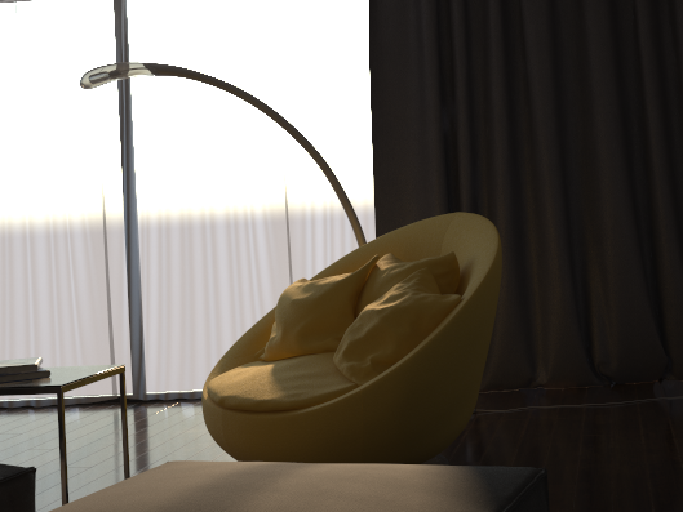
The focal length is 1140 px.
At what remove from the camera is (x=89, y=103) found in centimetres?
681

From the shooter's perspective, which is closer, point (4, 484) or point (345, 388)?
point (4, 484)

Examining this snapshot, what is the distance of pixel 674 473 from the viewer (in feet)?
13.7

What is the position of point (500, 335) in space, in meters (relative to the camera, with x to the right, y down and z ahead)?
(0.87, 0.44, 6.24)

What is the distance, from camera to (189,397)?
6780 mm

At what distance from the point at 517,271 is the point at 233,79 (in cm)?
203

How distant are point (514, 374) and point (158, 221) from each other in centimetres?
228

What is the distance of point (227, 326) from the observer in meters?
6.76

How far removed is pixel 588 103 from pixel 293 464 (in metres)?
3.86

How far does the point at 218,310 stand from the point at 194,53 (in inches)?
60.3

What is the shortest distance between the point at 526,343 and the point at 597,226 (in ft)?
2.47

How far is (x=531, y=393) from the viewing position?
6.19m

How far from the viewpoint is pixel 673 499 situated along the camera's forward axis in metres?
3.83

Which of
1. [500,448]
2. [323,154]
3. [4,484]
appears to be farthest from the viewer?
[323,154]

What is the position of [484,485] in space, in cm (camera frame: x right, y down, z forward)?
(32, 50, 253)

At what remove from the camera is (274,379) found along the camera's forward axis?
4.35 m

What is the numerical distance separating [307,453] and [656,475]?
1.28 metres

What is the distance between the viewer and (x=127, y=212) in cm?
675

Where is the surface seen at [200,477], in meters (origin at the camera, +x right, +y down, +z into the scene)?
(-0.32, 0.50, 2.64)

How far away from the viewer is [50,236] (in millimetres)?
6906

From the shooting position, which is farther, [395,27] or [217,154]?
[217,154]

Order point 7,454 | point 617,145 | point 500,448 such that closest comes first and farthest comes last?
point 500,448, point 7,454, point 617,145

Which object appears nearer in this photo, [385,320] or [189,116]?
[385,320]
